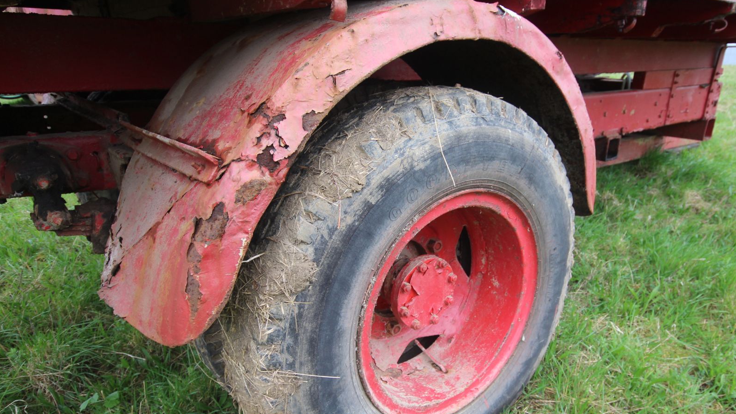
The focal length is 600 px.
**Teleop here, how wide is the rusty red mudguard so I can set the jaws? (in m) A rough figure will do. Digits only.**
0.3

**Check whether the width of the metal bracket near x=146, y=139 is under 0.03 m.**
No.

